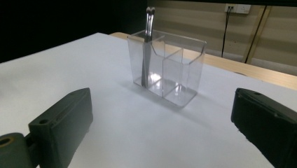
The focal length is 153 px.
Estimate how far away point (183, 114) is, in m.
0.251
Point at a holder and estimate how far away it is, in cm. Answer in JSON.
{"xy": [167, 70], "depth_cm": 24.1}
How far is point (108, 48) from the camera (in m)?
0.499
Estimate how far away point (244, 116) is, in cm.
8.3
